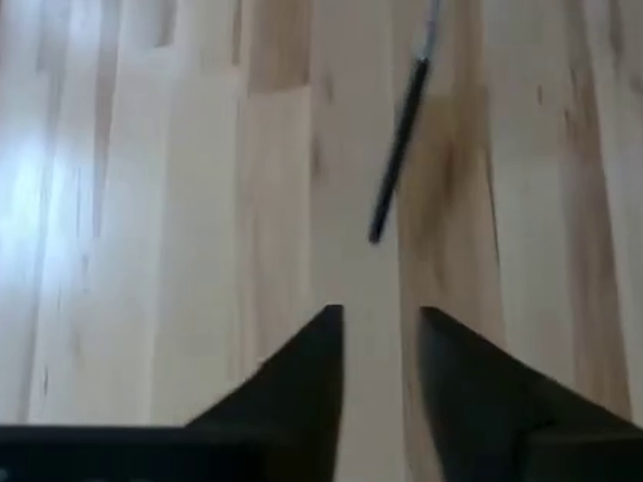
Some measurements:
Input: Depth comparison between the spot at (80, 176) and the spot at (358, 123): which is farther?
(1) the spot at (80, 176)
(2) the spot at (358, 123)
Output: (1) the spot at (80, 176)
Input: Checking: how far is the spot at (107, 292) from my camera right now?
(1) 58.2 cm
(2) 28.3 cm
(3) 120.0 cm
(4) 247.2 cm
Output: (2) 28.3 cm
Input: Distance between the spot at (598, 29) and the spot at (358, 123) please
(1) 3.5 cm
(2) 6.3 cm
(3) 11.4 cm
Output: (3) 11.4 cm
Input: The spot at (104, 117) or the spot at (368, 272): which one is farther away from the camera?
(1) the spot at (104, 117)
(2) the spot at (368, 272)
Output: (1) the spot at (104, 117)
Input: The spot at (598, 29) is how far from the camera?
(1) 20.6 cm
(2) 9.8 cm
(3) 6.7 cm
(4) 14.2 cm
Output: (1) 20.6 cm
